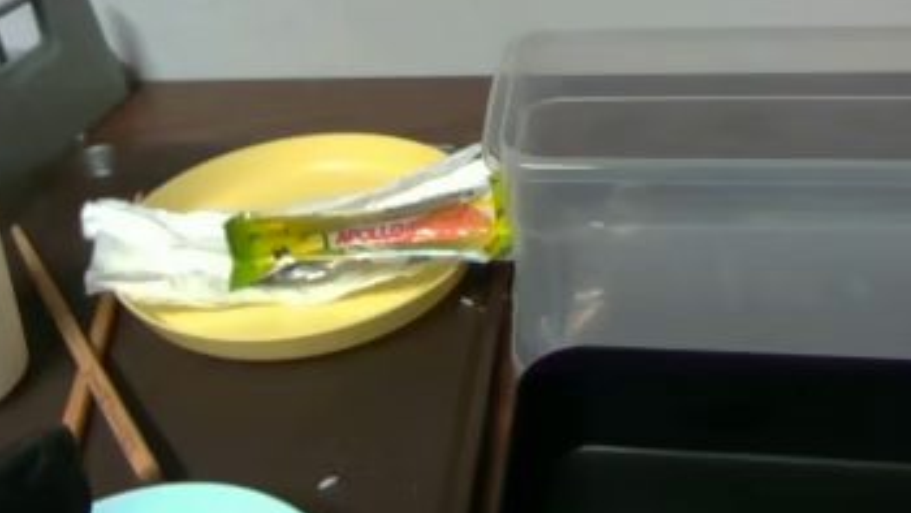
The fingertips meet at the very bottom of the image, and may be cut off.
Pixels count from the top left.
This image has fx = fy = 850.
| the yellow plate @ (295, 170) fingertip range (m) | 0.412 |
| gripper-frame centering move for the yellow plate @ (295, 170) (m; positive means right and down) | (-0.116, 0.119) |
